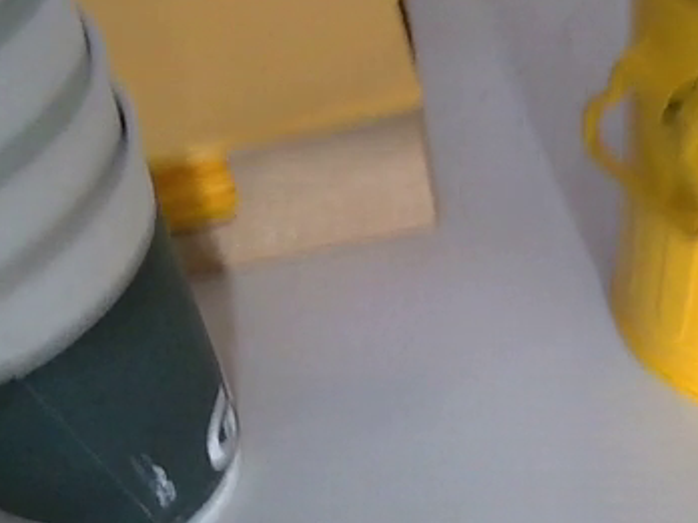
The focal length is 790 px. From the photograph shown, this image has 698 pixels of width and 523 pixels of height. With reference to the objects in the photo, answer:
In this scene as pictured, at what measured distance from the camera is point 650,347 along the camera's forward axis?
0.216 m

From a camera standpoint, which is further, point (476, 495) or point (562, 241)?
point (562, 241)

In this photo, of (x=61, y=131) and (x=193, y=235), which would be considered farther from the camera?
(x=193, y=235)

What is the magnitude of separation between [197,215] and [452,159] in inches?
4.02

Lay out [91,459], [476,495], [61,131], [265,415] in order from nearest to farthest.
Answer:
[61,131]
[91,459]
[476,495]
[265,415]

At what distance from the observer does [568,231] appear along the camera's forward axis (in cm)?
26.9

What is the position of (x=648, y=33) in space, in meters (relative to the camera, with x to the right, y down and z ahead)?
(0.060, -0.046, 0.159)

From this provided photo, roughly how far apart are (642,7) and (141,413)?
0.449ft

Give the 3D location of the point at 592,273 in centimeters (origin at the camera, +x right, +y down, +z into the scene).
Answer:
(7.9, 0.4, 25.3)

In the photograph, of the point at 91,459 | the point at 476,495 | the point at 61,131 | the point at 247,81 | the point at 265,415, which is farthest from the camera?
the point at 247,81

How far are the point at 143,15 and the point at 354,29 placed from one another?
0.332 feet

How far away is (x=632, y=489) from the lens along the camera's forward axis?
197mm

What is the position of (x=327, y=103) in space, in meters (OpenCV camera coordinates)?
(-0.006, -0.047, 0.245)

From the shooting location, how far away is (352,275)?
275 mm

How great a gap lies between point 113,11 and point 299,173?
13.2 centimetres

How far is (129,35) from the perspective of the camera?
32.0cm

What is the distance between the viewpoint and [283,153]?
253 millimetres

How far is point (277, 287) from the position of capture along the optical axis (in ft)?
0.914

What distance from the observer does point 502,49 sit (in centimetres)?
36.0

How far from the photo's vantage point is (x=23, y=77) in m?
0.129

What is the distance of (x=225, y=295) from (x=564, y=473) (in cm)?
13.4

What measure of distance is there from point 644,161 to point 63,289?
0.415 ft

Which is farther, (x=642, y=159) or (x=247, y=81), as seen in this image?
(x=247, y=81)
